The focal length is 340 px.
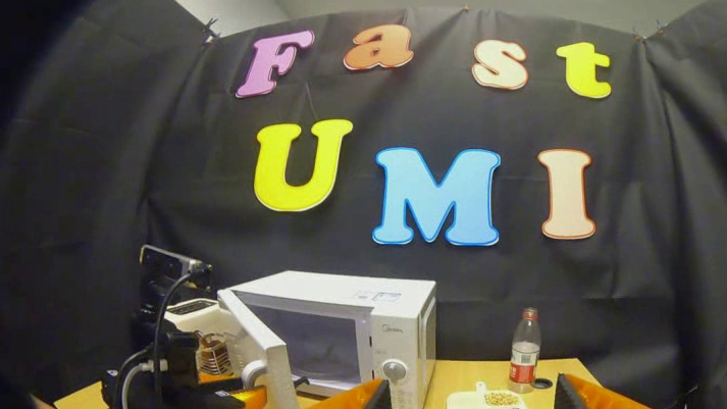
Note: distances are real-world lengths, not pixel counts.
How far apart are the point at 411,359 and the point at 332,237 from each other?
1.684ft

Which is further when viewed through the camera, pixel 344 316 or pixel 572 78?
pixel 572 78

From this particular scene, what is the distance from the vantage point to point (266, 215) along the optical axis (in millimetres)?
997

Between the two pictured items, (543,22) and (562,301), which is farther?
(543,22)

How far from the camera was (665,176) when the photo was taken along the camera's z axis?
2.167 ft

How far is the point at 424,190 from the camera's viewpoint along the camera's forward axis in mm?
888

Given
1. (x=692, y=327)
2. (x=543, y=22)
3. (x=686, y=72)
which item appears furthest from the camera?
(x=543, y=22)

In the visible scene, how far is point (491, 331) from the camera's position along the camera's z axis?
0.77 m

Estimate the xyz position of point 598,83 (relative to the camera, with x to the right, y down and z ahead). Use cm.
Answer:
(72.0, -50.1, 81.6)

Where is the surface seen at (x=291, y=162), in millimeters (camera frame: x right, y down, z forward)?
(-231, -148, 1003)

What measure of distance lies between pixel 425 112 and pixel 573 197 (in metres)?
0.52

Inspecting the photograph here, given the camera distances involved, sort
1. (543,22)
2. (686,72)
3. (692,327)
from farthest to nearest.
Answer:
(543,22)
(686,72)
(692,327)

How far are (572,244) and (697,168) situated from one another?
476 mm

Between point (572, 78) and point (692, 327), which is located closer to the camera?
point (692, 327)

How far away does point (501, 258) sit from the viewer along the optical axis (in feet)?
2.63

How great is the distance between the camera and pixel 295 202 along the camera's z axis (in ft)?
3.20

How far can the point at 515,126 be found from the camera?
2.825ft

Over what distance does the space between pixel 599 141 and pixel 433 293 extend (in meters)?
0.71

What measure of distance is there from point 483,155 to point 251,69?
933 millimetres

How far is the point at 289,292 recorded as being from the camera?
64.7 centimetres

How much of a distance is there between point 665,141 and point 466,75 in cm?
68.4

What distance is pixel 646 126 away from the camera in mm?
727

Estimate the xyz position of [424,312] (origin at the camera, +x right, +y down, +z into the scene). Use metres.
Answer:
(0.107, 0.228, 0.572)
